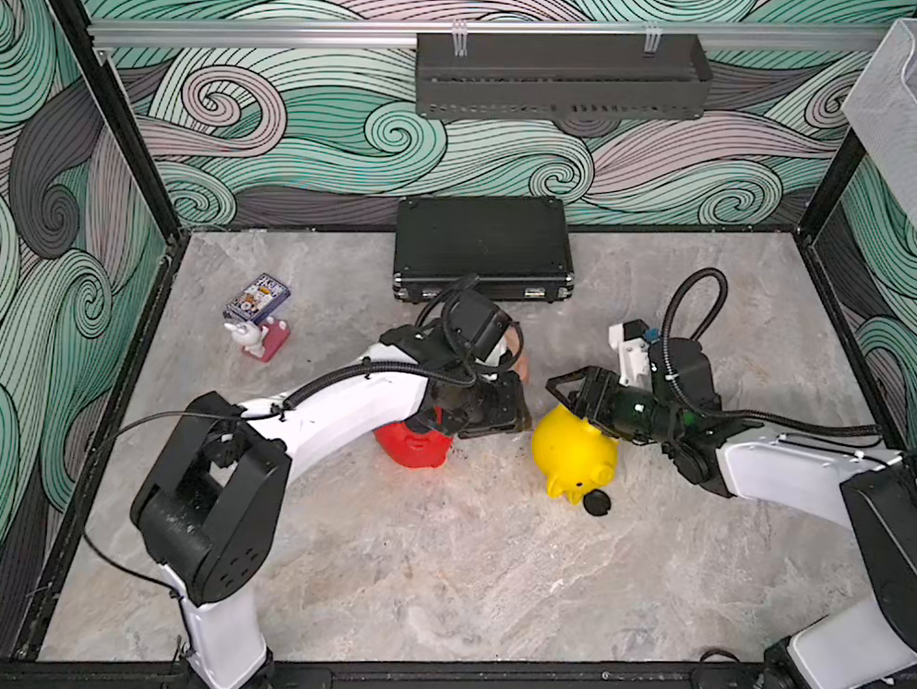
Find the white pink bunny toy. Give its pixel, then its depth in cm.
(261, 341), 102.8 cm
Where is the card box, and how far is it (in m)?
(256, 300), 1.108 m
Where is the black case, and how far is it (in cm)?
(519, 247), 114.9 cm
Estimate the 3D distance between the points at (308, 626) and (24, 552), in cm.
38.8
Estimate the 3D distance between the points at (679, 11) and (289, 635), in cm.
97.8
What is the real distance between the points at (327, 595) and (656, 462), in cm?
47.4
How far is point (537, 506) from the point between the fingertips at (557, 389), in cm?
15.9
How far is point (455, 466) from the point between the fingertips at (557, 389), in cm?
18.2
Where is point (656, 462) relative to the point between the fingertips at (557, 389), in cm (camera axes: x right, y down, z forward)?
14.4, 10.8, 3.6
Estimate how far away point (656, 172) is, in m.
1.19
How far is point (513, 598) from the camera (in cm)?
82.9
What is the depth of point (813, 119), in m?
1.11
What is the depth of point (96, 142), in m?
1.04
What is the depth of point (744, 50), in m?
1.02
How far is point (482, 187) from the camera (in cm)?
121.4
